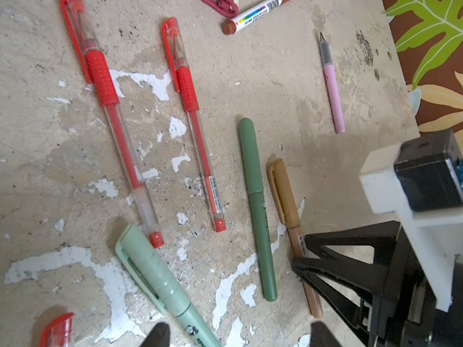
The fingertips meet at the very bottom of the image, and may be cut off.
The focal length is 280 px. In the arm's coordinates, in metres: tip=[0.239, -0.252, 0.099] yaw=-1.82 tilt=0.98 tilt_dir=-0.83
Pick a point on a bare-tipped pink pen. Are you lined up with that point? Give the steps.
Bare-tipped pink pen: pixel (329, 68)
Spot straight below the gripper: (140, 316)
Gap right in the picture ≈ 0.198 m
Gap up in the picture ≈ 0.243 m
Picture right, in the arm's axes = (cos(yaw), sin(yaw)) = (cos(-1.82), sin(-1.82)) = (-0.247, -0.969)
Picture up, in the arm's axes = (-sin(yaw), cos(yaw)) = (0.969, -0.247)
Move = gap right × picture right + gap up × picture up = 0.198 × (-0.247, -0.969) + 0.243 × (0.969, -0.247) = (0.187, -0.252) m
New position = tip + move = (0.239, -0.252) + (0.187, -0.252) = (0.426, -0.504) m
Length of the move = √(0.187² + (-0.252)²) = 0.314 m
Lined up (within 0.02 m)? 0.314 ≥ 0.02, so no
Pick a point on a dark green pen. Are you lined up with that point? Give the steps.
Dark green pen: pixel (251, 162)
Spot straight below the gripper: (140, 316)
Gap right in the picture ≈ 0.074 m
Gap up in the picture ≈ 0.100 m
Picture right, in the arm's axes = (cos(yaw), sin(yaw)) = (cos(-1.82), sin(-1.82)) = (-0.247, -0.969)
Picture up, in the arm's axes = (-sin(yaw), cos(yaw)) = (0.969, -0.247)
Move = gap right × picture right + gap up × picture up = 0.074 × (-0.247, -0.969) + 0.100 × (0.969, -0.247) = (0.079, -0.096) m
New position = tip + move = (0.239, -0.252) + (0.079, -0.096) = (0.318, -0.348) m
Length of the move = √(0.079² + (-0.096)²) = 0.124 m
Lined up (within 0.02 m)? 0.124 ≥ 0.02, so no
